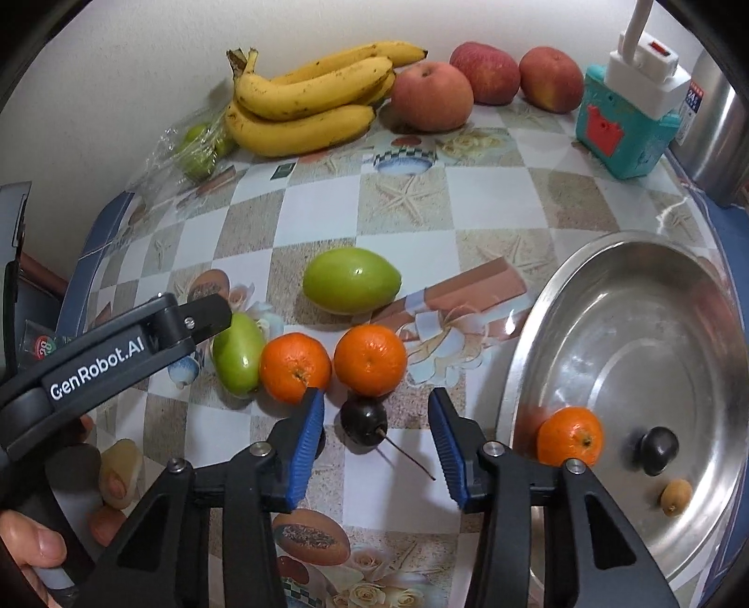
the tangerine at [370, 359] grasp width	3.5 cm
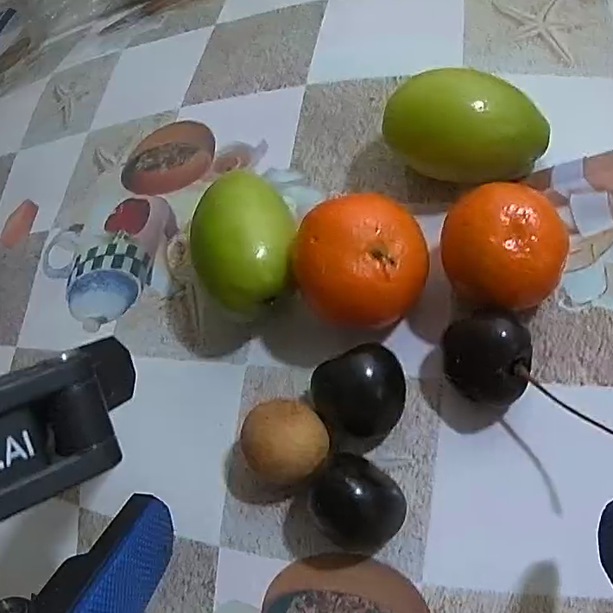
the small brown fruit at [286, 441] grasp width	2.5 cm
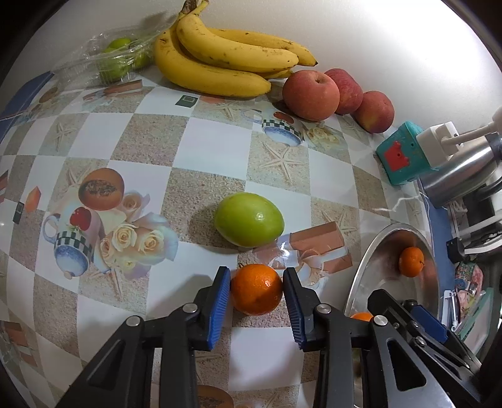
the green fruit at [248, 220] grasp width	5.1 cm
